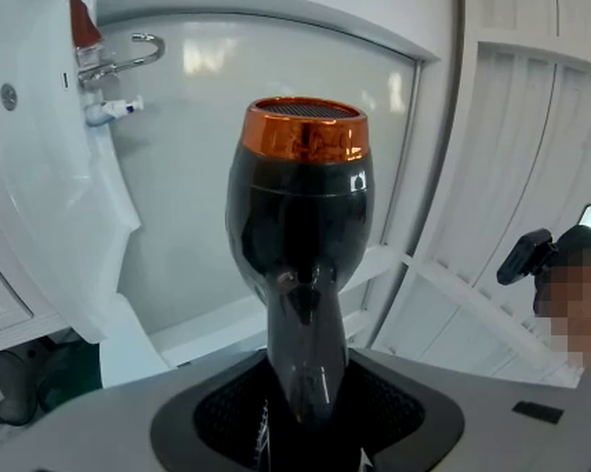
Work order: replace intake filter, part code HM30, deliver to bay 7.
(1) Depth-wise, which is further back, the handle at (305, 358) or the spot at (408, 333)? Answer in JSON.
Solution: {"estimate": "spot at (408, 333)"}
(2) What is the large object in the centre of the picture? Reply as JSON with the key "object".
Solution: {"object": "hair dryer"}
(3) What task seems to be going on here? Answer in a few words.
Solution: Picking up or moving a hair dryer
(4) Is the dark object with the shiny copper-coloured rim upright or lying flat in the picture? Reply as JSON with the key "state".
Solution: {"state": "upright"}
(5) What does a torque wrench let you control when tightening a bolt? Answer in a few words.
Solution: The turning force applied
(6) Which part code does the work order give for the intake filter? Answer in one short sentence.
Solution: The part code is HM30.
